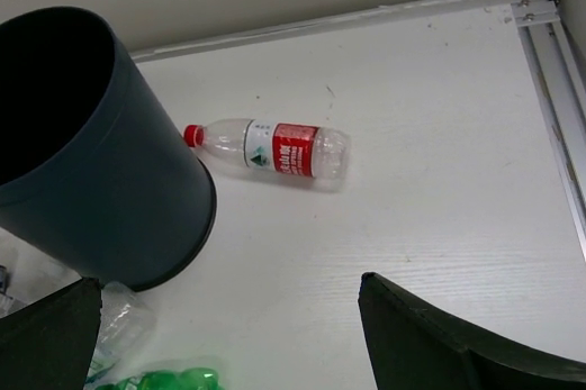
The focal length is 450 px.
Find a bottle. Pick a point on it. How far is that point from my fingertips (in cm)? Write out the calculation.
Where the fingertips would meet: pixel (229, 284), depth ≈ 14.9 cm
Bottle: pixel (291, 150), depth ≈ 54.3 cm
Ahead = object depth - fingertip depth = 54.3 - 14.9 = 39.4 cm
Right of the fingertips ≈ 6.2 cm
Down from the fingertips ≈ -11.3 cm
Straight-line distance = √(ahead² + right² + down²) = √(39.4² + 6.2² + (-11.3)²) = 41.5 cm
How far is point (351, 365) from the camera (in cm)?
47.9
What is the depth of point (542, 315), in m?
0.454
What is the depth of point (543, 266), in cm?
47.2
